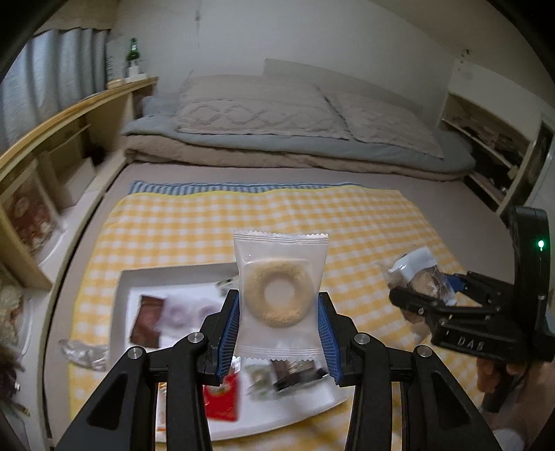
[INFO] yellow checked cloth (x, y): <347, 221>
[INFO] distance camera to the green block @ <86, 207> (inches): not visible
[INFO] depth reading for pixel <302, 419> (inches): 10
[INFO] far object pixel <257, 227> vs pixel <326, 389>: pixel <257, 227>
